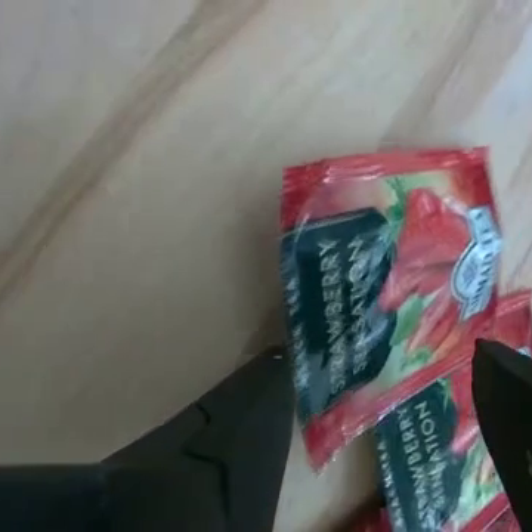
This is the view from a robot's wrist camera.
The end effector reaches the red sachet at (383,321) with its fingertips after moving 0 mm to the right, 11 mm up and 5 mm back.
